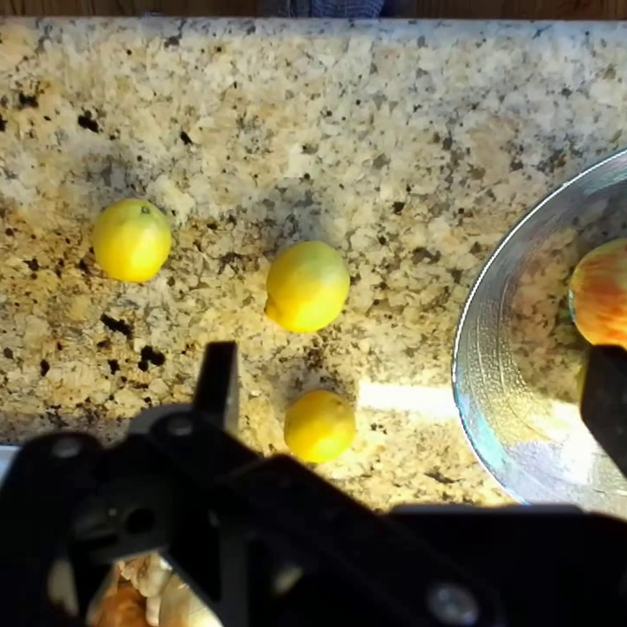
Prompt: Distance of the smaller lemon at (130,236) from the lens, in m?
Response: Approximately 0.464 m.

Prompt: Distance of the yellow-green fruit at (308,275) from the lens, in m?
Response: Approximately 0.455 m.

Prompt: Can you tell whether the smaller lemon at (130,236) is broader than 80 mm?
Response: No

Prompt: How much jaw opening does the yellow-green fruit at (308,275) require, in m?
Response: Looks like 0.061 m.

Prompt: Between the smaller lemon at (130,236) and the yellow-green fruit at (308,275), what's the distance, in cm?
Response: About 13.3 cm, straight-line.

